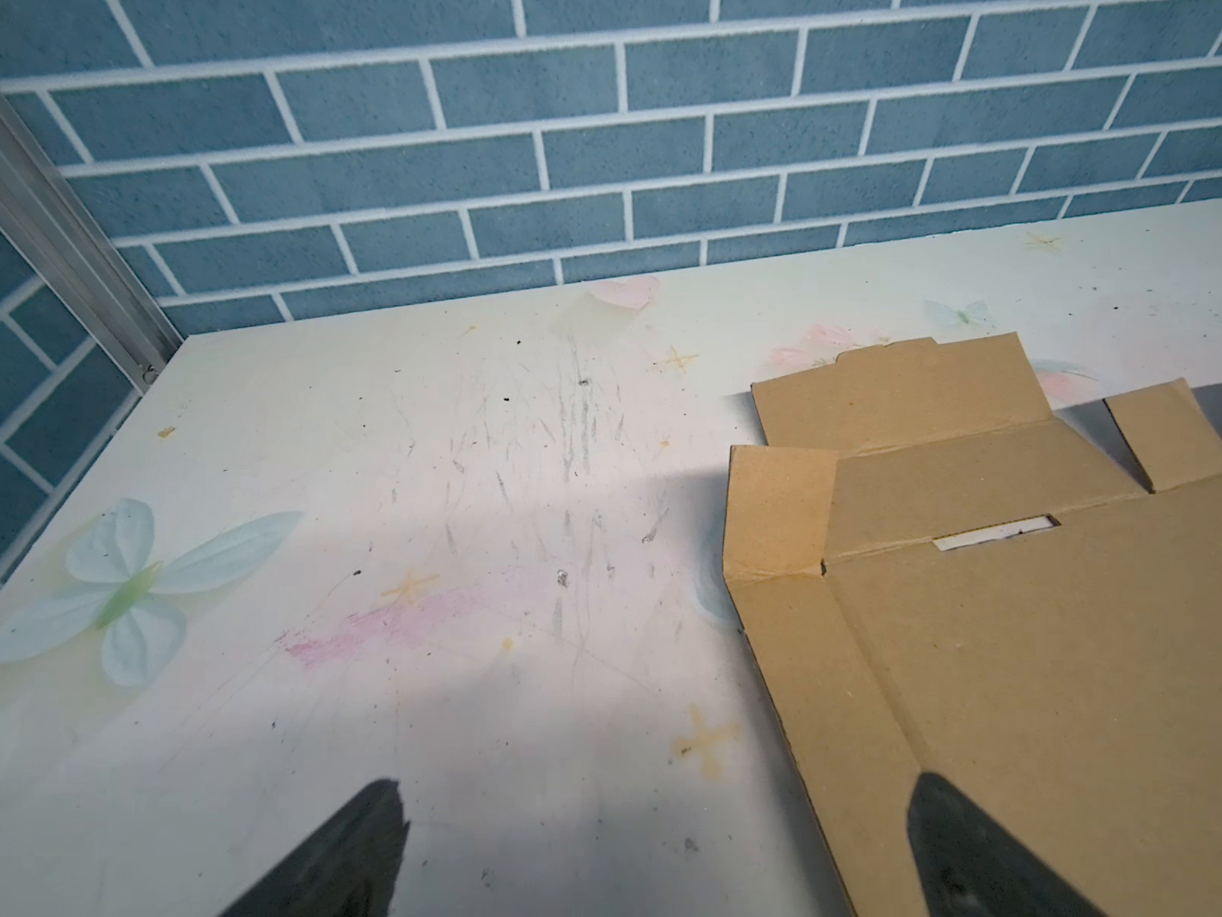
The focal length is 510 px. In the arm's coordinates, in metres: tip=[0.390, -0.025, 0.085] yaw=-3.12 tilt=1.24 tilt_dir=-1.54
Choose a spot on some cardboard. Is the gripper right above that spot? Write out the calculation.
Cardboard: pixel (1130, 679)
Spot straight below the gripper: (654, 891)
Offset right in the picture: about 0.172 m
Offset up in the picture: about 0.054 m
Picture right, in the arm's axes = (cos(yaw), sin(yaw)) = (cos(-3.12), sin(-3.12)) = (-1.000, -0.022)
Picture up, in the arm's axes = (-sin(yaw), cos(yaw)) = (0.022, -1.000)
Move = offset right * picture right + offset up * picture up = 0.172 * (-1.000, -0.022) + 0.054 * (0.022, -1.000) = (-0.171, -0.058) m
New position = tip + move = (0.390, -0.025) + (-0.171, -0.058) = (0.219, -0.083) m
Distance to move = sqrt((-0.171)^2 + (-0.058)^2) = 0.181 m
Lined up (within 0.02 m)? 0.181 >= 0.02, so no
